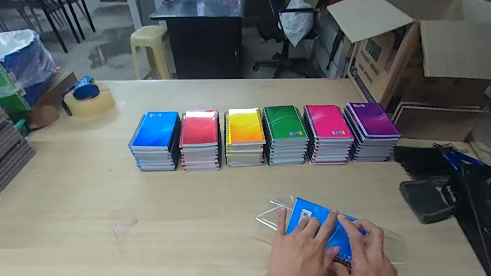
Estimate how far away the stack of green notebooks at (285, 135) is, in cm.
64.7
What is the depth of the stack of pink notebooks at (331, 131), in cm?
64.8
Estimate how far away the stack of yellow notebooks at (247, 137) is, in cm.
63.9
